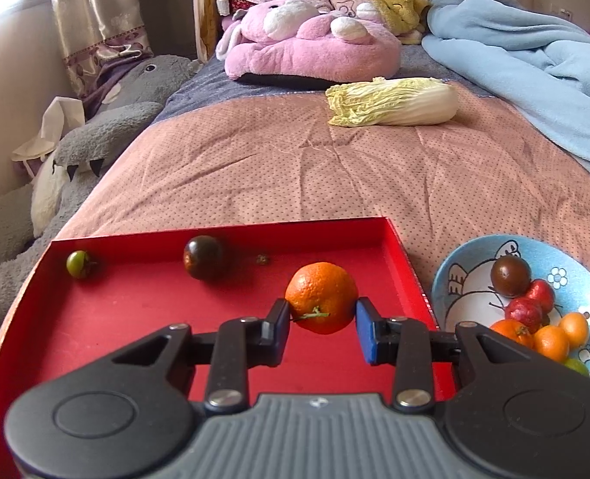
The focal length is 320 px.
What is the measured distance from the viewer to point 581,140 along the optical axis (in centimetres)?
35.2

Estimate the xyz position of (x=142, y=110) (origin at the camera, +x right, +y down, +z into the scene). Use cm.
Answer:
(-45.9, -37.3, 82.4)

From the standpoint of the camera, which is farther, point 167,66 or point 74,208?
point 167,66

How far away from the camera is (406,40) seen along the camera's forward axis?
99.5 centimetres

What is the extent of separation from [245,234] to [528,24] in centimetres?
82.2

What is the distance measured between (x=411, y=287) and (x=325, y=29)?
0.521 meters

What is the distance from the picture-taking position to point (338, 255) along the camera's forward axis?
0.284 metres

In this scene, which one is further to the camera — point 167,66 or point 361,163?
point 167,66

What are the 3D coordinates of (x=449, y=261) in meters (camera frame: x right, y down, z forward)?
(0.128, 0.019, 0.246)

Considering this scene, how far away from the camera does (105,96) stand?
1.024 m

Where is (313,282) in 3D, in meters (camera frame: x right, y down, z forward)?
(0.009, 0.021, 0.155)

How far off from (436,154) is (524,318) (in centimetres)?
27.1

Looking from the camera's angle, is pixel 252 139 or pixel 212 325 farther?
pixel 252 139

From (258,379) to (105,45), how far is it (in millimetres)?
1509

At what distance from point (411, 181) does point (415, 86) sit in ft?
0.607

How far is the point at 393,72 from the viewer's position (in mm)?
551

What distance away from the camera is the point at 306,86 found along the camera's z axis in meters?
0.546

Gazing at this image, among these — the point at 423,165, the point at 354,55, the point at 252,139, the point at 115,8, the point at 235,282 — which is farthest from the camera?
the point at 115,8

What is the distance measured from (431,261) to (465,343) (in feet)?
0.675

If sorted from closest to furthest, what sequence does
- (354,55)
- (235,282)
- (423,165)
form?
1. (235,282)
2. (423,165)
3. (354,55)

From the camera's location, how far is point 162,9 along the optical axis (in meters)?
1.177

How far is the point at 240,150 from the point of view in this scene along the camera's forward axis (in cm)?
41.5

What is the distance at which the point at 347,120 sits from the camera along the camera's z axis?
18.17 inches
